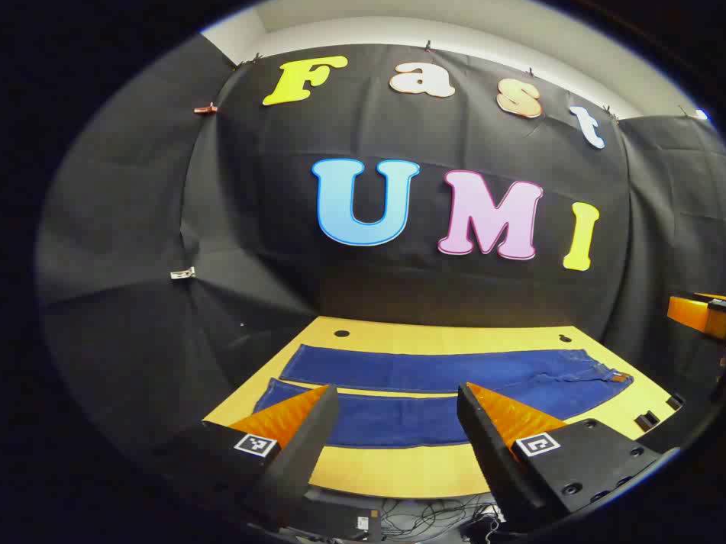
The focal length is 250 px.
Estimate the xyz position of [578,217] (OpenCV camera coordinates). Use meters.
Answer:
(0.789, -0.246, 0.625)

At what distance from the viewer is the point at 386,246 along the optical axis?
30.63 inches

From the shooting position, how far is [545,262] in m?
0.698

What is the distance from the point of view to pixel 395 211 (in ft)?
2.385

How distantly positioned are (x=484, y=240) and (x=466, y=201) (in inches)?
6.09

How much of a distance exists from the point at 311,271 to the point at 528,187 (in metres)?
0.824

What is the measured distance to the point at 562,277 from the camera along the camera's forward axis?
2.291 feet

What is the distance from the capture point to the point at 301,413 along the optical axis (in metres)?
0.106

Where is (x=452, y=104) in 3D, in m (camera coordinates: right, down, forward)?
(0.282, -0.676, 0.625)

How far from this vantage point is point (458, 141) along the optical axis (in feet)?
2.137

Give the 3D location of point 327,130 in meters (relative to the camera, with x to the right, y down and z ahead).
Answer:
(-0.140, -0.538, 0.694)

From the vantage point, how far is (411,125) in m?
0.660

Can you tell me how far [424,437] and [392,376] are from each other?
0.744 feet

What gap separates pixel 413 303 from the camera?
2.716ft

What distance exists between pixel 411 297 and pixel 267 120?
3.055 ft

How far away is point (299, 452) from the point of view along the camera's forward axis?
0.072 metres

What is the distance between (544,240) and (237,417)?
3.481ft

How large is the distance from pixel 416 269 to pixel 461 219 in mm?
238
